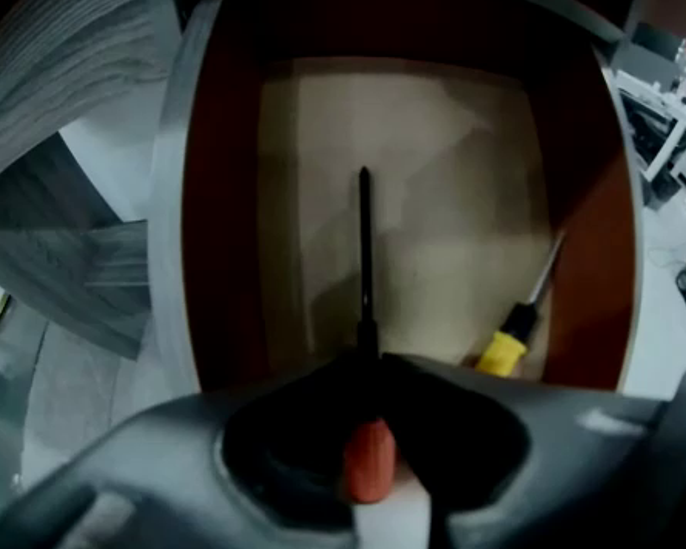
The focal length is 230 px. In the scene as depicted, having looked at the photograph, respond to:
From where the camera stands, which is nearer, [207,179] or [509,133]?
[207,179]

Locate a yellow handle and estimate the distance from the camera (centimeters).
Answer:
(507, 352), 10.6 centimeters

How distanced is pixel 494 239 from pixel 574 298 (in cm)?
6.1

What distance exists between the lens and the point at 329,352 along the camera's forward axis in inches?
4.43

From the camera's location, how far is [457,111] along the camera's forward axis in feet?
0.317

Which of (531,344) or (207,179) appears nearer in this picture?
(207,179)

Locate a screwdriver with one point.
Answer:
(369, 460)

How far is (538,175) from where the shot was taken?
0.102 metres

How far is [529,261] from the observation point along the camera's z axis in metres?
0.106

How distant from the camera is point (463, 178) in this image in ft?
0.329

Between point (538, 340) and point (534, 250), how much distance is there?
0.055 meters

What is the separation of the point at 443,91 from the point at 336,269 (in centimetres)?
11.1

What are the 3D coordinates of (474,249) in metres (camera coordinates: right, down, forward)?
(0.065, -0.011, 0.104)

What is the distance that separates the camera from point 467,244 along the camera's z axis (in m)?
0.104

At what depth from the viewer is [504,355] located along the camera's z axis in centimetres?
10.6

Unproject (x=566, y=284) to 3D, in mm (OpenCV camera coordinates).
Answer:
(125, 10, 100)

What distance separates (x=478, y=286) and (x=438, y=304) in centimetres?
2.3

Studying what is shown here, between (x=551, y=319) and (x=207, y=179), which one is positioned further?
(x=551, y=319)

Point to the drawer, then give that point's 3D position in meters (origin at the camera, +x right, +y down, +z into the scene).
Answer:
(444, 158), at (0.050, -0.057, 0.099)

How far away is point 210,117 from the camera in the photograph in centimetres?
5.8
